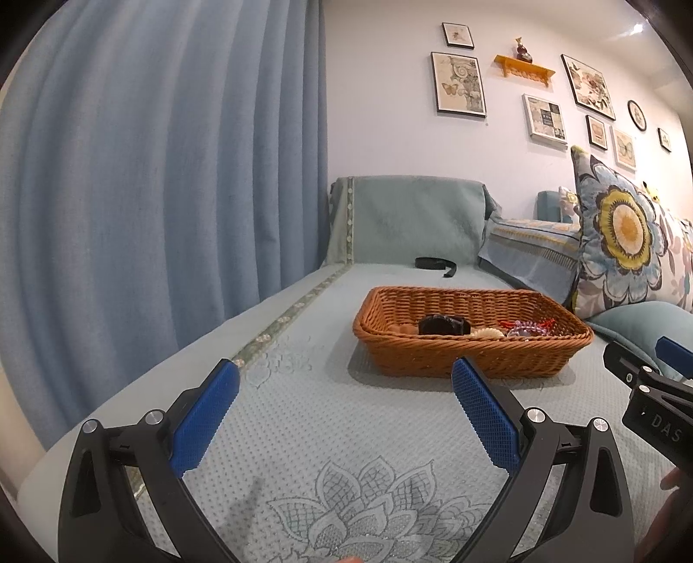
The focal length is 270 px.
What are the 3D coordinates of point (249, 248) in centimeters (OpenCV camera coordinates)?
(-27.5, -10.8, 71.9)

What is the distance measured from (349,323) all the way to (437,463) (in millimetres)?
307

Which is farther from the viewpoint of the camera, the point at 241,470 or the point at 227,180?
the point at 227,180

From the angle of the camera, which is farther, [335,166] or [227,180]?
[335,166]

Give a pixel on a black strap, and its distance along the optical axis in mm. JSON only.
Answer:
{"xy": [435, 263], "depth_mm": 1106}

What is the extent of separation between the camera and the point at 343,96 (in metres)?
1.307

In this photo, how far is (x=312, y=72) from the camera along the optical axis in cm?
106.6

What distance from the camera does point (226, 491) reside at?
133 mm

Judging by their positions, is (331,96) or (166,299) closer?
(166,299)

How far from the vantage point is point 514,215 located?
1.287 meters

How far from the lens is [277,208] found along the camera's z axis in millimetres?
841

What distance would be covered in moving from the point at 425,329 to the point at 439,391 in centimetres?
8.0

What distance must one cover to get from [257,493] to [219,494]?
2.9cm

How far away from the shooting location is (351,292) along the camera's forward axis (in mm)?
675

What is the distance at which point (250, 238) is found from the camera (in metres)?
0.716

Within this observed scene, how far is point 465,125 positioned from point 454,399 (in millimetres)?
1545

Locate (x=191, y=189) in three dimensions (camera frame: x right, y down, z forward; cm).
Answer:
(-33.5, -21.1, 48.1)

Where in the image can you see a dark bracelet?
(444, 325)

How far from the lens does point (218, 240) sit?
65.4 centimetres

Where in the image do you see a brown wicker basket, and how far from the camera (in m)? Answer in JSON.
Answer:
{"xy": [473, 348], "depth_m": 0.226}
